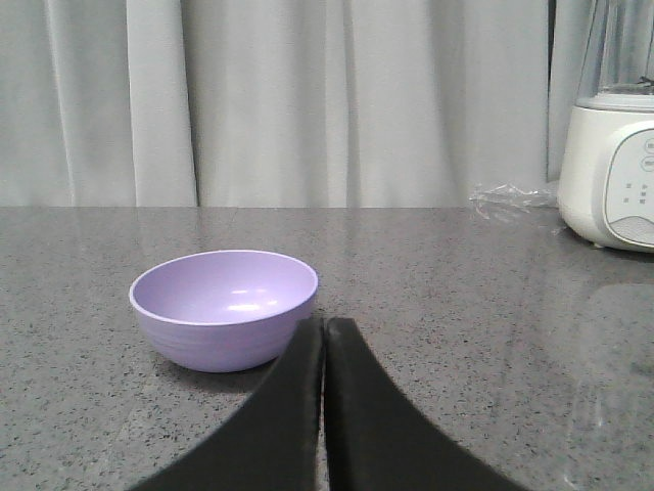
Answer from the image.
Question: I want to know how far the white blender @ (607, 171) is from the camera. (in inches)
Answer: 22.4 inches.

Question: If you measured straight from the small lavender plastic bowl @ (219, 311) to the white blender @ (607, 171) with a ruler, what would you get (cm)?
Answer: I get 44.8 centimetres.

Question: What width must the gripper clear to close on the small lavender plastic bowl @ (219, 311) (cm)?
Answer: About 11.4 centimetres.

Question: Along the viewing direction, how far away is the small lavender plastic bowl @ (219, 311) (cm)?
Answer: It's 41.4 centimetres away.

